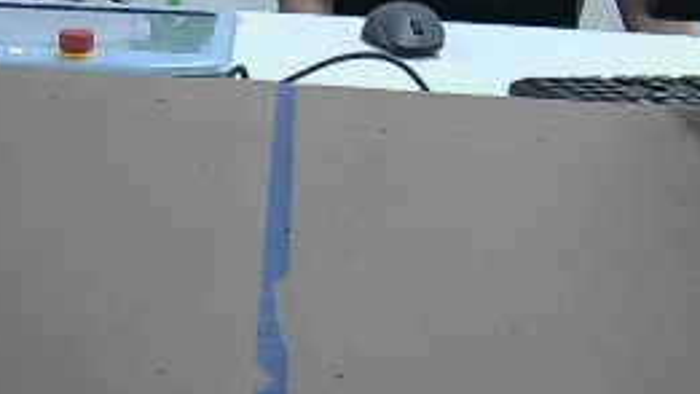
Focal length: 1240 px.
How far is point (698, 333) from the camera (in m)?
0.422
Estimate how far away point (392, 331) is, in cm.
41.2
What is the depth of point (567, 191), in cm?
54.8
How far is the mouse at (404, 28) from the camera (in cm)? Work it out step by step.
Physical span: about 7.7 cm
Opposite edges: (363, 28), (441, 28)
Apparent span = 441 - 363 = 78 px
Depth = focal length * physical span / apparent span = 1240 * 7.7 / 78 = 122.4 cm
